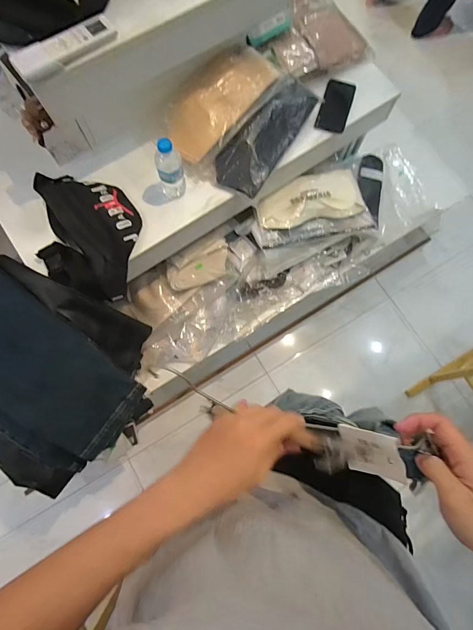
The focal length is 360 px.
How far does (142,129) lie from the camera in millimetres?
944

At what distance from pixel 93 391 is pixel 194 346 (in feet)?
1.087

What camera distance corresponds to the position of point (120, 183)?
93.9 cm

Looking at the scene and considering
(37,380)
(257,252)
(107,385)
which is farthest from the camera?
(257,252)

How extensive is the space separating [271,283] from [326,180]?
344 mm

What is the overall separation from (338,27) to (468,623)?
4.103 feet

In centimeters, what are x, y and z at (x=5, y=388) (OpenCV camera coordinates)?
(-49.6, 15.8, 78.3)

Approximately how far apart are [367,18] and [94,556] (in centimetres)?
235.9

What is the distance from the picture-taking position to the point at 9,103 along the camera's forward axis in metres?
0.898

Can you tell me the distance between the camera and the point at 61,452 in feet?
2.773

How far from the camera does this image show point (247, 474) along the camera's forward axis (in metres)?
0.356

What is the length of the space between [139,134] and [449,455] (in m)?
0.969

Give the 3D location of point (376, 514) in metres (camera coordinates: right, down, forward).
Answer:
(0.189, 0.271, 0.493)

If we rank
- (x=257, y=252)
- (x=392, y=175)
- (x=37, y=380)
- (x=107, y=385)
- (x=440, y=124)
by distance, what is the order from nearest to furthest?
(x=37, y=380) < (x=107, y=385) < (x=257, y=252) < (x=392, y=175) < (x=440, y=124)

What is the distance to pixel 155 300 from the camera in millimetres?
1088

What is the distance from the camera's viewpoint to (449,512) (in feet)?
1.011

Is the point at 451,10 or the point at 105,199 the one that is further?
the point at 451,10

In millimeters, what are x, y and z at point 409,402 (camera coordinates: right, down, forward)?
(655, 330, 1378)

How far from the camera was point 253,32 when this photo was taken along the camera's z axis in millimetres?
926

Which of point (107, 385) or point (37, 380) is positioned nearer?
point (37, 380)

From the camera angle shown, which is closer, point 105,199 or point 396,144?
point 105,199

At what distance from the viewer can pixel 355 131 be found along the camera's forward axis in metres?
1.038

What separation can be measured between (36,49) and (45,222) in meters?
0.376
